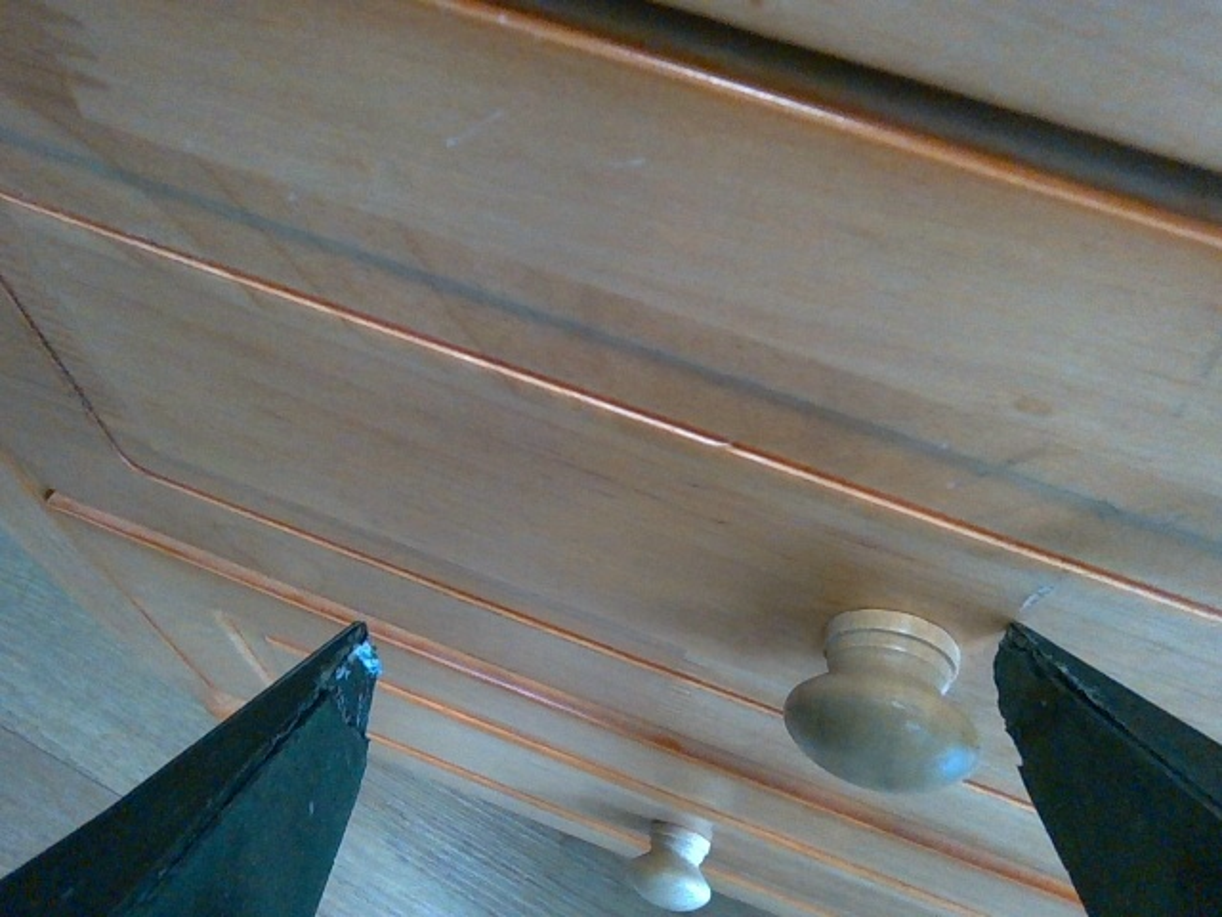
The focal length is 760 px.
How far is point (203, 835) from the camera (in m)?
0.064
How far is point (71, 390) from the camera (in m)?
0.131
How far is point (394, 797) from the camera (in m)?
0.393
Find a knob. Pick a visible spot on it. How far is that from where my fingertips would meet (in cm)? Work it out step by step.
Where the fingertips would meet: pixel (671, 639), depth ≈ 10.0 cm
Knob: pixel (871, 721), depth ≈ 9.3 cm
Ahead = object depth - fingertip depth = 9.3 - 10.0 = -0.7 cm
Right of the fingertips ≈ 2.4 cm
Down from the fingertips ≈ 0.9 cm
Straight-line distance = sqrt(ahead^2 + right^2 + down^2) = sqrt((-0.7)^2 + 2.4^2 + 0.9^2) = 2.7 cm
